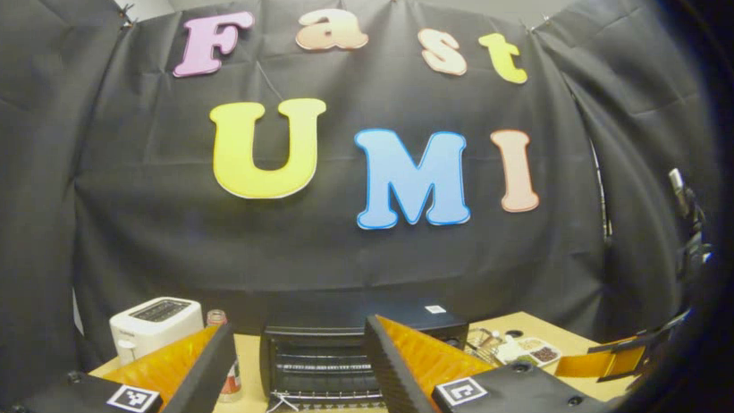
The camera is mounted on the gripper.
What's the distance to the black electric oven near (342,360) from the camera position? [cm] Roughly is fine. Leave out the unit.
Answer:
49
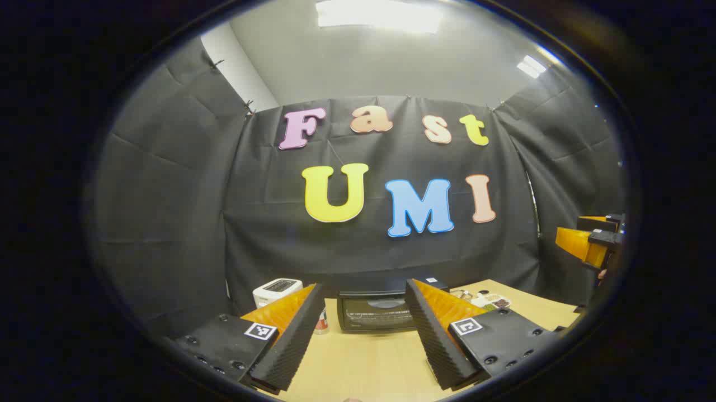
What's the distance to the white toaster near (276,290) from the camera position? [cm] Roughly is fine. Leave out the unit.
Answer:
53
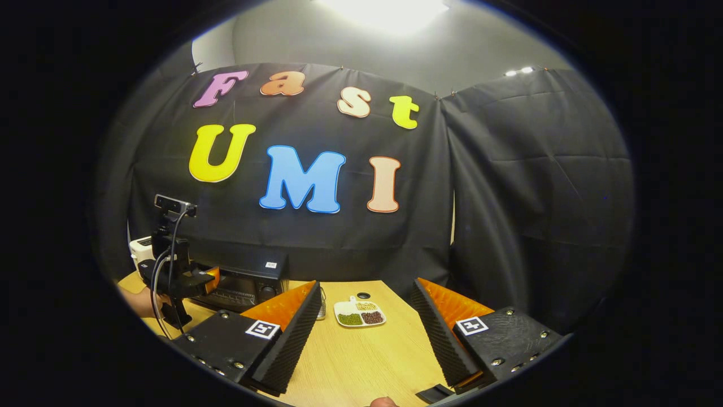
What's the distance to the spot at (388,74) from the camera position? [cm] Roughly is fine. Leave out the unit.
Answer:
106
